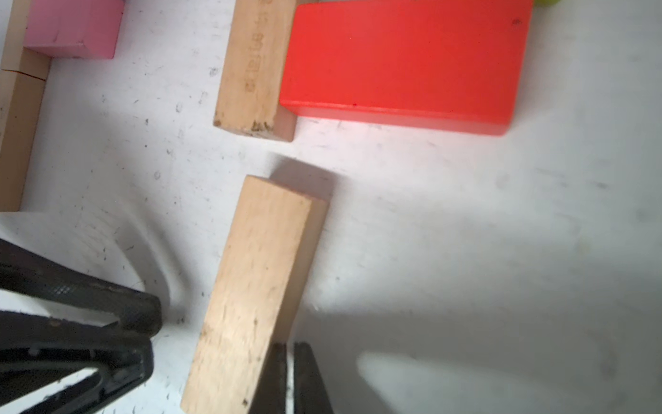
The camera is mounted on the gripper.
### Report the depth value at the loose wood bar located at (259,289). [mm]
Somewhere near 96 millimetres.

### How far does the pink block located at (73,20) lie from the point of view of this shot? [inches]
It's 5.2 inches away.

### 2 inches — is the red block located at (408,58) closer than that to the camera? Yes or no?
no

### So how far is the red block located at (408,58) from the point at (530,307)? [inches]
Just about 2.5 inches.

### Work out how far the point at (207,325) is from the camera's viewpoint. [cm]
Its depth is about 10.2 centimetres.

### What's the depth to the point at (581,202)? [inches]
It's roughly 3.3 inches from the lens.

